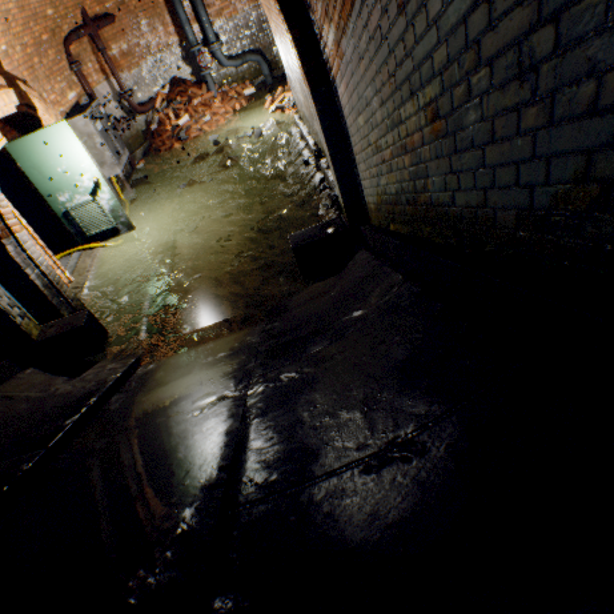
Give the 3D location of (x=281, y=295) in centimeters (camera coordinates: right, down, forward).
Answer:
(-34, -15, 553)

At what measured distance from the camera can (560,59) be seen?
1.07 metres

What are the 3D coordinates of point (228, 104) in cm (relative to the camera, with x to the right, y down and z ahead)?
(-223, -568, 1185)

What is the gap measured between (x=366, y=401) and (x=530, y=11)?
1.56 m

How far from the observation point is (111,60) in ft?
32.4

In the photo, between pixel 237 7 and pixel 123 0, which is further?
pixel 237 7

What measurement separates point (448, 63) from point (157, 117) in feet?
37.5

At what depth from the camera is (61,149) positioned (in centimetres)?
680

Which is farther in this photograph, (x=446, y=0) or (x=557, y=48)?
(x=446, y=0)

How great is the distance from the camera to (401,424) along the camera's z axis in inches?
67.4

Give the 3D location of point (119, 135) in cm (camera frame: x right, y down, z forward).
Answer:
(-438, -398, 969)

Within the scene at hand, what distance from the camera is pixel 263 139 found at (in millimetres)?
9530

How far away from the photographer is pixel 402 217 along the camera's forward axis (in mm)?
3265

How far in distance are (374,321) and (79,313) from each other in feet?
14.1

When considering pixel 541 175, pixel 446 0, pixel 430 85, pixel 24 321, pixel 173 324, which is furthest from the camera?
pixel 173 324

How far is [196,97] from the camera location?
38.0 feet

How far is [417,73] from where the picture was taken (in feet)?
6.47

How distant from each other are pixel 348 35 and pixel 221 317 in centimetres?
399

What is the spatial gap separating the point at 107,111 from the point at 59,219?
164 inches

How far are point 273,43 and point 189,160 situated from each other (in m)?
4.66

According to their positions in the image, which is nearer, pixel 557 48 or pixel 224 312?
pixel 557 48

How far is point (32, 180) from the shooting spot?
7013mm

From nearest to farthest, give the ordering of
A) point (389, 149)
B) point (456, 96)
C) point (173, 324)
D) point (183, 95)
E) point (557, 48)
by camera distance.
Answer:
point (557, 48) → point (456, 96) → point (389, 149) → point (173, 324) → point (183, 95)
